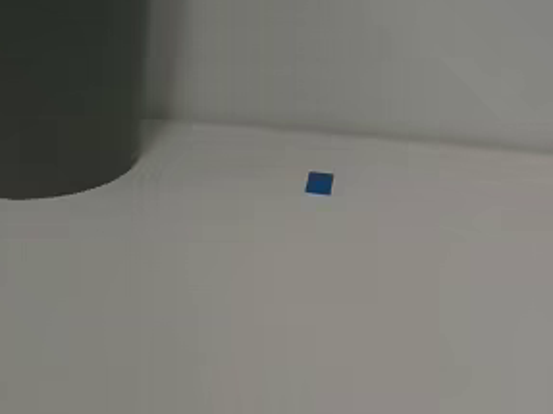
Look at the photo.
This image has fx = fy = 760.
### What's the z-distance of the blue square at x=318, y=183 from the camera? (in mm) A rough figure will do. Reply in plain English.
Measured from the camera, the blue square at x=318, y=183 is 570 mm away.

